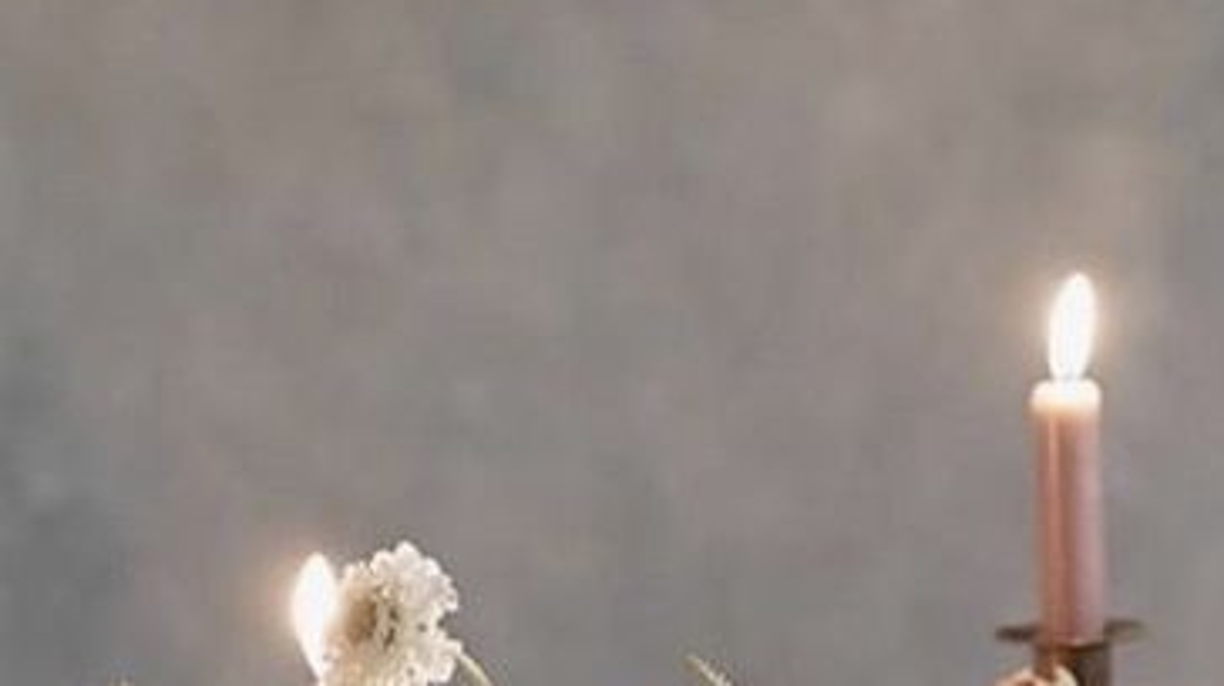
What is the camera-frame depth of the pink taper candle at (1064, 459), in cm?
323.1
